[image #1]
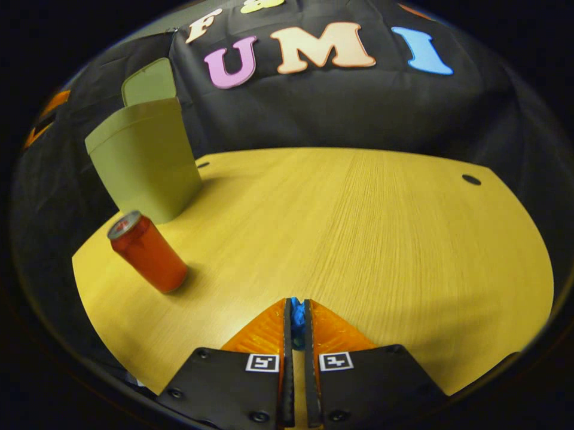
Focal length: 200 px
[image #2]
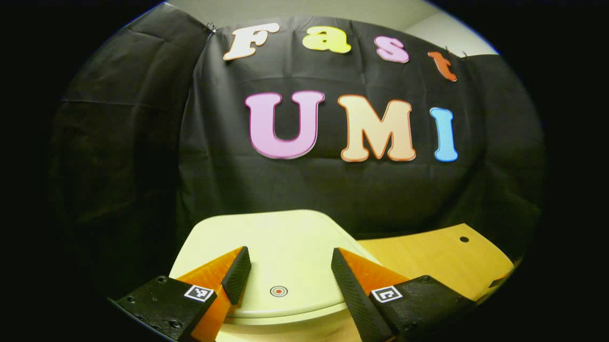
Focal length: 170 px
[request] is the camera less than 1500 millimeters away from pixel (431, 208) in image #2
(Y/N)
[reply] Y.
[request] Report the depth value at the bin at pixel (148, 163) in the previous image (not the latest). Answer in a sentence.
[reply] The photo places the bin at pixel (148, 163) in the previous image (not the latest) at a depth of 271 millimeters.
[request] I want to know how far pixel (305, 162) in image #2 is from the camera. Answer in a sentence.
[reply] Pixel (305, 162) in image #2 sits 609 millimeters from the camera.
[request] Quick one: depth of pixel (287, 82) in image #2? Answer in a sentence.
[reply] The estimated depth of pixel (287, 82) in image #2 from the camera is 570 millimeters.
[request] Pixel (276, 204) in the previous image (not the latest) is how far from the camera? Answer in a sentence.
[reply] The camera depth at pixel (276, 204) in the previous image (not the latest) is 318 millimeters.
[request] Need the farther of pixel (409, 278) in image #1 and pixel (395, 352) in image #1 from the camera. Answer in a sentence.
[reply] For pixel (409, 278) in image #1 versus pixel (395, 352) in image #1, the deeper object is pixel (409, 278) in image #1.
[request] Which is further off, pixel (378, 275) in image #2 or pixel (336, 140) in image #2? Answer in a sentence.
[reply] Of the pair pixel (378, 275) in image #2 and pixel (336, 140) in image #2, the one farther out is pixel (336, 140) in image #2.
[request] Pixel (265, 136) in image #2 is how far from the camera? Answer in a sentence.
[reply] Along the camera's viewing axis, pixel (265, 136) in image #2 is 599 millimeters out.
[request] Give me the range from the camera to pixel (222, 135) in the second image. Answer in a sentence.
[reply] The distance between the lens and pixel (222, 135) in the second image is 609 millimeters.
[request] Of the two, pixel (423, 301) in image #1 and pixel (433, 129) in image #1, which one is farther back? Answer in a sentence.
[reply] Comparing pixel (433, 129) in image #1 and pixel (423, 301) in image #1, the more distant object is pixel (433, 129) in image #1.
